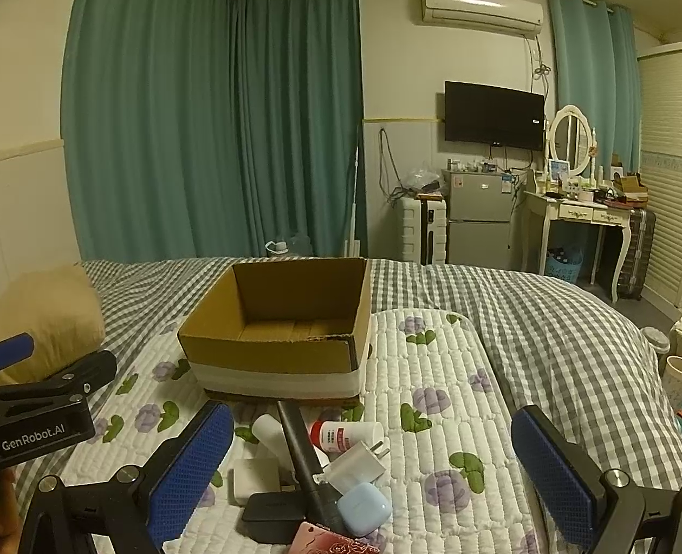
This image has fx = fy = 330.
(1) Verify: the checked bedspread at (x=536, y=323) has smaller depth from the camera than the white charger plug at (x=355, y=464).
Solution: No
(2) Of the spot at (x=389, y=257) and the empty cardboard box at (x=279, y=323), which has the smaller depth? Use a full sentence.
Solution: From the camera's viewpoint, the closer of the spot at (x=389, y=257) and the empty cardboard box at (x=279, y=323) is the empty cardboard box at (x=279, y=323).
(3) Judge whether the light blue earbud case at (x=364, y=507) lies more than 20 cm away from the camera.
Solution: Yes
